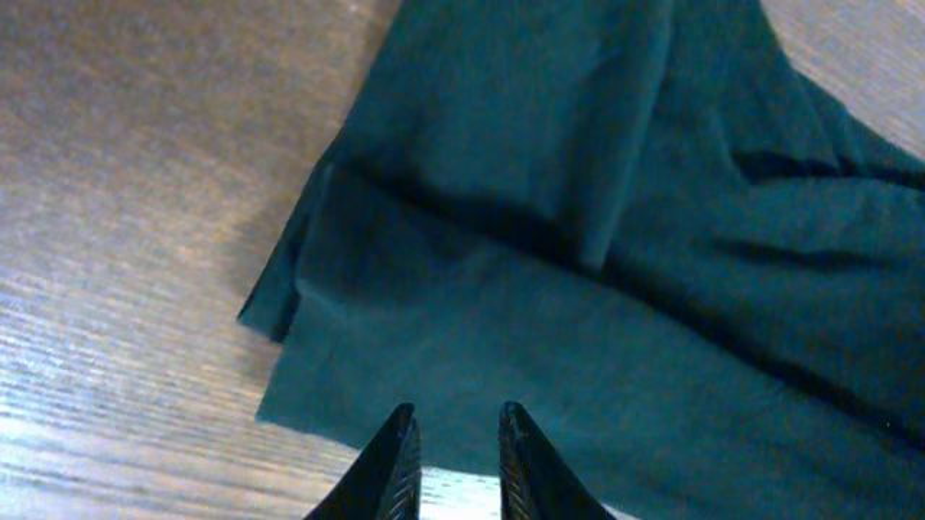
The left-right offset of the dark green garment seen at (601, 239) with respect to the end effector is two inches right.
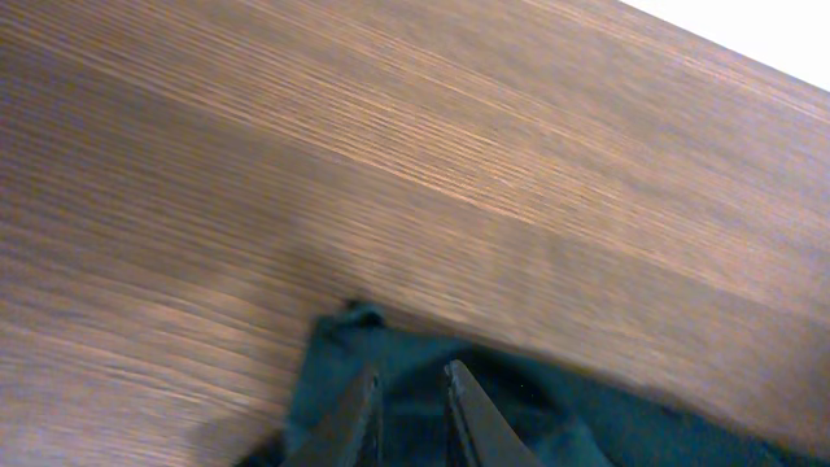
The left-right offset of the dark green garment seen at (584, 423) with respect to the end effector is three inches right.
